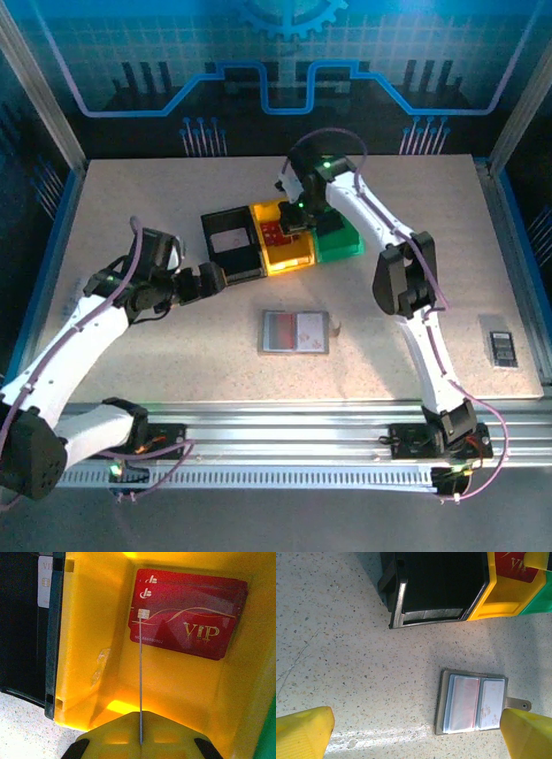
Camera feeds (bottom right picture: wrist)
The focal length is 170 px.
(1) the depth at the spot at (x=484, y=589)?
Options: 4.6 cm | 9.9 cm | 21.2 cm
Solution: 21.2 cm
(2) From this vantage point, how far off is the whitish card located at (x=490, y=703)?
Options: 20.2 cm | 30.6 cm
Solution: 30.6 cm
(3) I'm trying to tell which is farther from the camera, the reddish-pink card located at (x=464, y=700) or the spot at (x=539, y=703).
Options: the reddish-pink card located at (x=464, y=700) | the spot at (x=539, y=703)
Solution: the spot at (x=539, y=703)
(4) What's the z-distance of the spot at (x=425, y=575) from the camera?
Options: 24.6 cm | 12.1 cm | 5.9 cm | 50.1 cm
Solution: 24.6 cm
